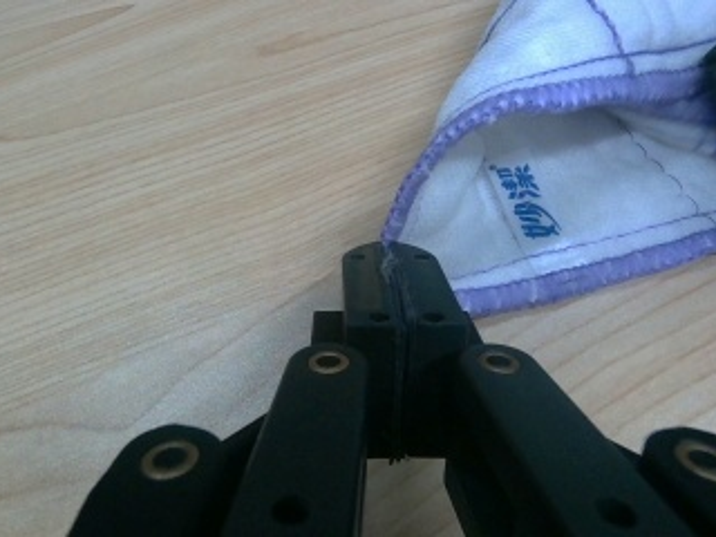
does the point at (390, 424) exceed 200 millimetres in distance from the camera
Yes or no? no
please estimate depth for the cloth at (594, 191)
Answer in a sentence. The estimated depth of the cloth at (594, 191) from the camera is 126 millimetres.
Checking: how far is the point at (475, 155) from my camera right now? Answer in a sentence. Measured from the camera, the point at (475, 155) is 125 millimetres away.
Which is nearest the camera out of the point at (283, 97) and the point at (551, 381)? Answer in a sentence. In the depth comparison of the point at (283, 97) and the point at (551, 381), the closer one is the point at (551, 381).
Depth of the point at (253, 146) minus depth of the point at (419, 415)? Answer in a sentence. Compared with the point at (419, 415), the point at (253, 146) is farther from the lens by 70 millimetres.
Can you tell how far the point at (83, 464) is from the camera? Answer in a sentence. The distance from the camera to the point at (83, 464) comes out to 103 millimetres.
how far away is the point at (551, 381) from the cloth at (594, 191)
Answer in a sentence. Taking depth into account, the cloth at (594, 191) and the point at (551, 381) are 77 millimetres apart.
